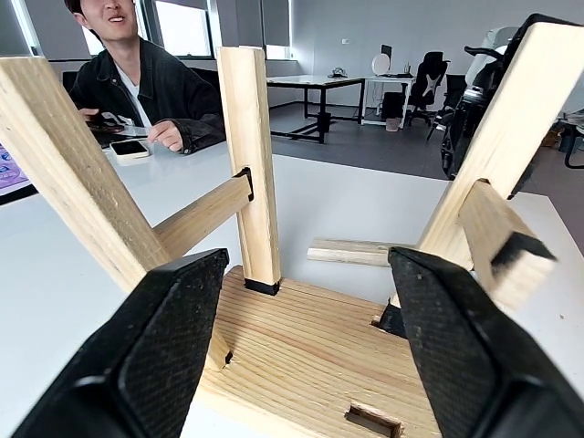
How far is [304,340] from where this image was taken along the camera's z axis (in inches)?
9.65

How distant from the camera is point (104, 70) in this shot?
2.985 feet

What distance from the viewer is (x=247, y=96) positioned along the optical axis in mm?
207

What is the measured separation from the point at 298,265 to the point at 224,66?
239 mm

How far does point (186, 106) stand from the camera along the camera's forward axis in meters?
0.92

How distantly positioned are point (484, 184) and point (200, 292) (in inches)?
6.97

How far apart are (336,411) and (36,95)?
23.3 centimetres

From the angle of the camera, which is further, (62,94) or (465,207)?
(465,207)

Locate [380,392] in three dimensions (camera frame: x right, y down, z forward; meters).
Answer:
(0.060, 0.117, 0.208)

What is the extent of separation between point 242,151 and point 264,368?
17.9 centimetres

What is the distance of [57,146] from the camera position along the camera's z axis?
4.06 inches

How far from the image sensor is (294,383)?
214 mm

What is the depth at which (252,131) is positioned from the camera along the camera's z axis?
218mm

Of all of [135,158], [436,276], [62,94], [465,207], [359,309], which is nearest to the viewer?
[436,276]

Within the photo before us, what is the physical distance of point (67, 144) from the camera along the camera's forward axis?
106 mm

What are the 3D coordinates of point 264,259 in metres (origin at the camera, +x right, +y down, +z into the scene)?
(-0.035, 0.023, 0.270)

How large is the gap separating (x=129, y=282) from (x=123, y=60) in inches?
40.96

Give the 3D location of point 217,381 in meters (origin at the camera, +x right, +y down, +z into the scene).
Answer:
(-0.063, 0.111, 0.212)

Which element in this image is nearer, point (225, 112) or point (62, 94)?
point (62, 94)

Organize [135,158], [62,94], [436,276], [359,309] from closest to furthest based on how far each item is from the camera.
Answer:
[436,276], [62,94], [359,309], [135,158]

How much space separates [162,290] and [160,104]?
105.4 centimetres

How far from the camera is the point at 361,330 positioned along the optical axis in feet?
0.84

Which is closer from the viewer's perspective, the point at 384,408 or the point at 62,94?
the point at 62,94
